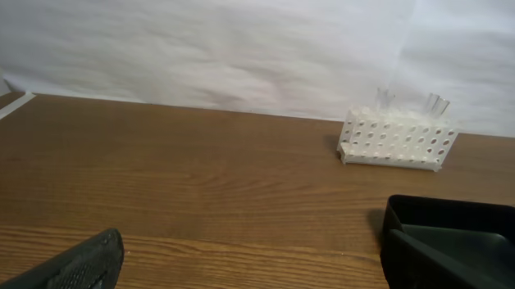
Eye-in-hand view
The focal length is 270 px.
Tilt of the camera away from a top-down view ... 60 degrees
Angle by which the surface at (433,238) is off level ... 3 degrees
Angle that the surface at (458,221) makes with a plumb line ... 4 degrees
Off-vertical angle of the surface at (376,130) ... 0 degrees
